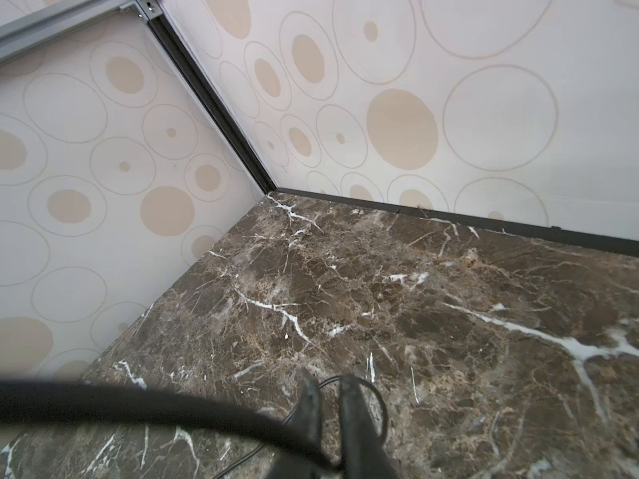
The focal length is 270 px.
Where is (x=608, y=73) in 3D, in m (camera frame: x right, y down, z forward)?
(0.211, -0.113, 0.185)

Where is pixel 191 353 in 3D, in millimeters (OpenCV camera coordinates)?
(-183, 154, 400)

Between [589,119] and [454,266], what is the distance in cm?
16.0

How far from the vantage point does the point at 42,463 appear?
15.59 inches

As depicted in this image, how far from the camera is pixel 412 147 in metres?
0.347

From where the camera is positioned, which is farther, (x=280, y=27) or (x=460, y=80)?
(x=280, y=27)

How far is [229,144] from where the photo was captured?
26.02 inches

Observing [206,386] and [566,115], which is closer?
[566,115]

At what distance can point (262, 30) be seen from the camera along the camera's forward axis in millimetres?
384

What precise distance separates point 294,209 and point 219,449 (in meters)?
0.374

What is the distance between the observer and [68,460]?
376 mm

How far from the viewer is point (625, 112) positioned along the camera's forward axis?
191mm

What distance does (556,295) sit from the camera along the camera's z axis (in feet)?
0.717

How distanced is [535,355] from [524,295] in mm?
51

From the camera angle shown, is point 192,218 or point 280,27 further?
point 192,218

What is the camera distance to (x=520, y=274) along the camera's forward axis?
24.4cm

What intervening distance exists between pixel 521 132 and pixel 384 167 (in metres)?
0.182

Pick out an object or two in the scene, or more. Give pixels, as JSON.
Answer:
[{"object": "thin black cord", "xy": [381, 401]}]
